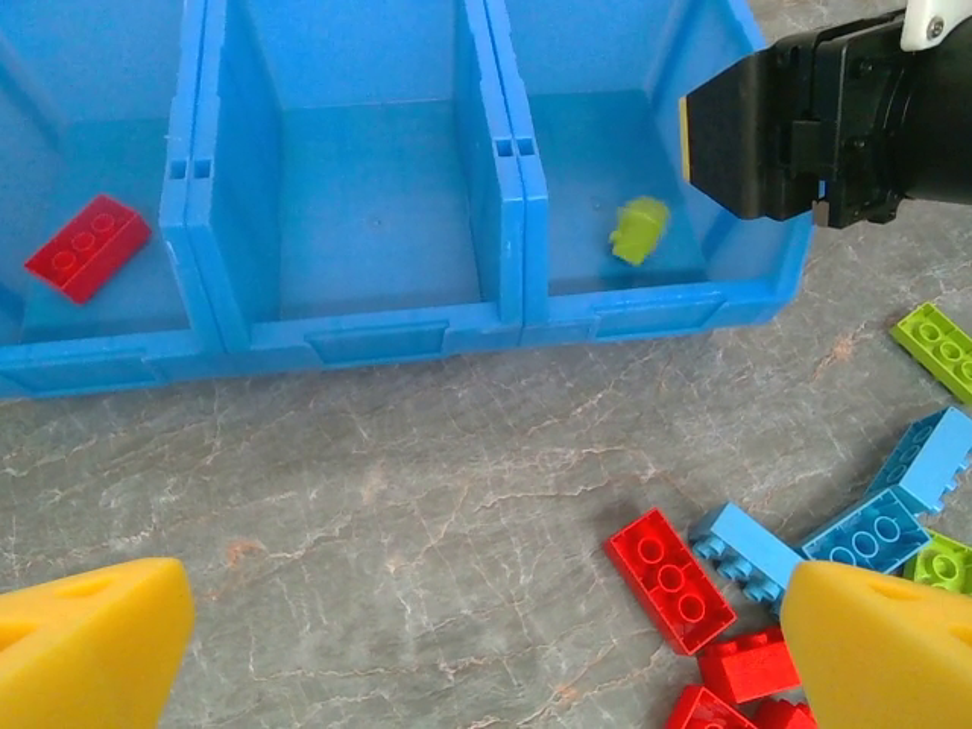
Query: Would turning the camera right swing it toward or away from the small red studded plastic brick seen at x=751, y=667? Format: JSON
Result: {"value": "toward"}
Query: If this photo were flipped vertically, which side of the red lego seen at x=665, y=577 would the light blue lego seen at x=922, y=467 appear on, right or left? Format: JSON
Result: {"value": "right"}
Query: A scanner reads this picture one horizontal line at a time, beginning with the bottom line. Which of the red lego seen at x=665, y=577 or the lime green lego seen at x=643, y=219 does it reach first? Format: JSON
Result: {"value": "the red lego"}
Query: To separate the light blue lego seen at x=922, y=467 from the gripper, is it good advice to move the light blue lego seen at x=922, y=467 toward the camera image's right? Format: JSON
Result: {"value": "yes"}
